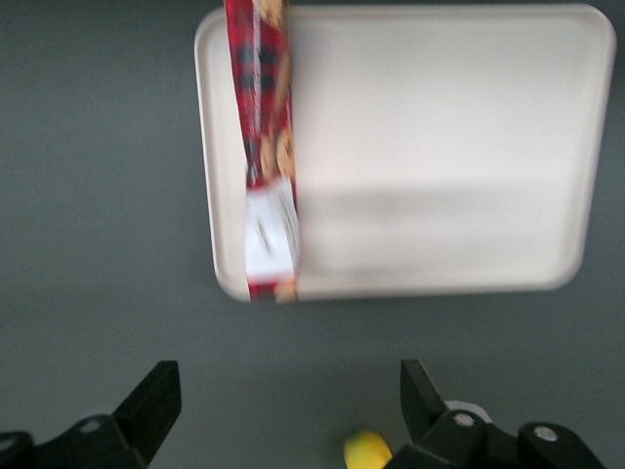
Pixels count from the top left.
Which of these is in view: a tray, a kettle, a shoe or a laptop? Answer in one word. Tray
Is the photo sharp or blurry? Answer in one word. Blurry
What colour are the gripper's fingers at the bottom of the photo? Black
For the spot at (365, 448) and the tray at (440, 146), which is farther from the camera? The spot at (365, 448).
